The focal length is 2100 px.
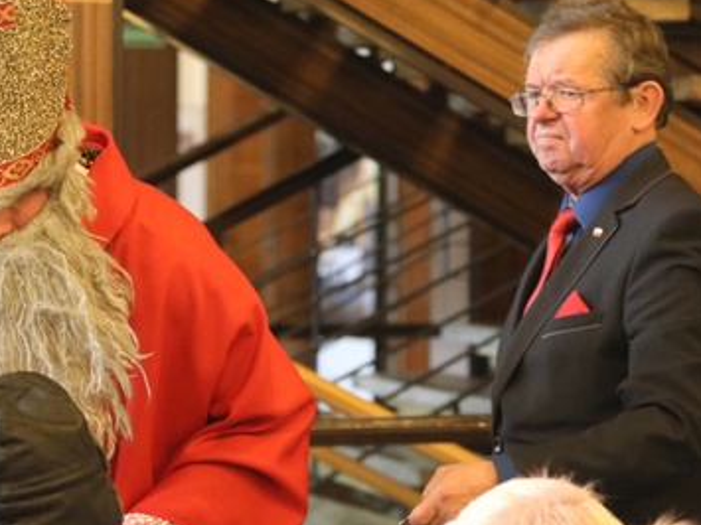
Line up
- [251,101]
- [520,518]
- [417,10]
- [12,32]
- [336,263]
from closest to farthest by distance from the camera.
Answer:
[520,518], [12,32], [417,10], [251,101], [336,263]

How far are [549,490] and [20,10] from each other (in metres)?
0.96

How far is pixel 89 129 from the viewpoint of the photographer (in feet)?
9.17

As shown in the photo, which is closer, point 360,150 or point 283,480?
point 283,480

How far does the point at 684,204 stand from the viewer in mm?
2775

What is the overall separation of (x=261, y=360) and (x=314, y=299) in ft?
16.9

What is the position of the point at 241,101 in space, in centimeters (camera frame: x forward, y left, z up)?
(1188, 62, 91)

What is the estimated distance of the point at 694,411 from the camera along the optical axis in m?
2.66

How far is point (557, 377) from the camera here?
2.83 metres

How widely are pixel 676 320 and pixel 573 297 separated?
7.5 inches

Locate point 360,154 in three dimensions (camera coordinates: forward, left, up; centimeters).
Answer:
(599, -3, 31)

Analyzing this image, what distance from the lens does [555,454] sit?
2.63m

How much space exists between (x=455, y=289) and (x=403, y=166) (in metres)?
4.24

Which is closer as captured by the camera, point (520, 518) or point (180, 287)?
point (520, 518)

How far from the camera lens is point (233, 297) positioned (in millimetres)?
2757

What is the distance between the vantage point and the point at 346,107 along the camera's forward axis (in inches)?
224

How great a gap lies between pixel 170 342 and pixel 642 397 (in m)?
0.61

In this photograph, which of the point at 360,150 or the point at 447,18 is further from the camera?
the point at 360,150

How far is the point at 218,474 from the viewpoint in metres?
2.68

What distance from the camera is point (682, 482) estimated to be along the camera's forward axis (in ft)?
9.02

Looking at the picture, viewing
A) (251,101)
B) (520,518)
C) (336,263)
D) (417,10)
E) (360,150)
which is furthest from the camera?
(336,263)

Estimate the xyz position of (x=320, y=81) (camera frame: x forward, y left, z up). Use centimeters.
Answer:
(571, 8, 49)

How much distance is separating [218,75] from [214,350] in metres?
8.96
